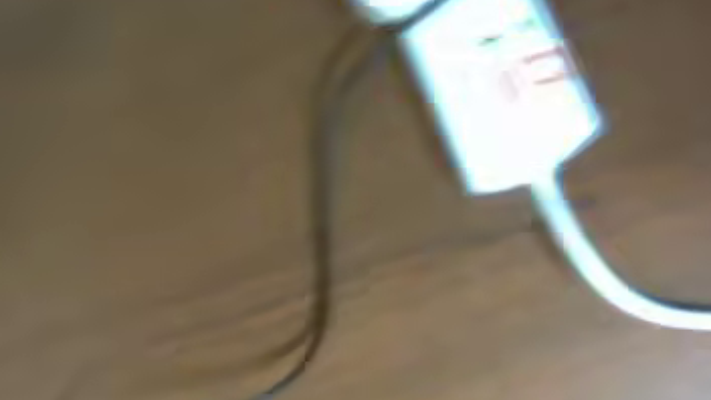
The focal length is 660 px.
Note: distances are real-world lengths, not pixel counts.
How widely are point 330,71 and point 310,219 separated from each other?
87mm

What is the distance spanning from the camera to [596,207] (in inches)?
14.26

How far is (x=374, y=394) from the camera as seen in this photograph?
14.29 inches

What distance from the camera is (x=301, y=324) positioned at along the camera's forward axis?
1.217 feet

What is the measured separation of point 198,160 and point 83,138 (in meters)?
0.081

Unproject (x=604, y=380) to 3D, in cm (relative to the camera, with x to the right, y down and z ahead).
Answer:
(12.2, 9.0, 35.3)

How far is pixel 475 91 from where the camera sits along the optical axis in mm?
350

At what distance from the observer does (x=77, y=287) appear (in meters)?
0.387

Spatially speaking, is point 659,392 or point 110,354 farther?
point 110,354

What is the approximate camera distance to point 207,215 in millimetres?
384

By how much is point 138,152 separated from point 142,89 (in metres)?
0.040

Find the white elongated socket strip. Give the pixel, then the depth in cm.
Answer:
(495, 57), 35.2 cm

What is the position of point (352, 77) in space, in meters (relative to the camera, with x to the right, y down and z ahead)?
(-0.003, -0.071, 0.385)

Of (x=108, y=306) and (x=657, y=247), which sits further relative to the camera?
(x=108, y=306)

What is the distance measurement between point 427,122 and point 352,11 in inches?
3.14

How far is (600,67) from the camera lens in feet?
1.216

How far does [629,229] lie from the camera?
14.16 inches
